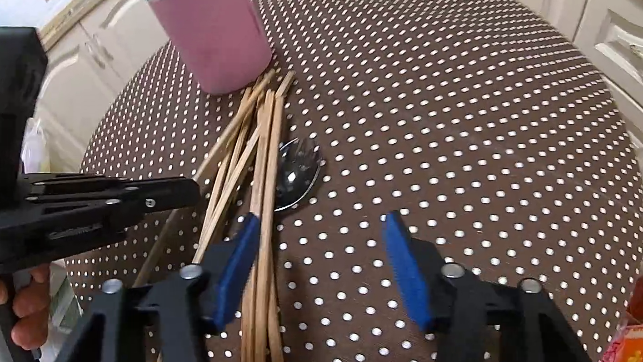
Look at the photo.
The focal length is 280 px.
One statement says the pink cup is right of the image centre; another says it is left. Which should be accepted, the first or the second?
(a) the first (b) the second
Answer:
b
If this photo were cropped to just its left half, would most of the pink cup survive the crop?
(a) yes (b) no
Answer:
a
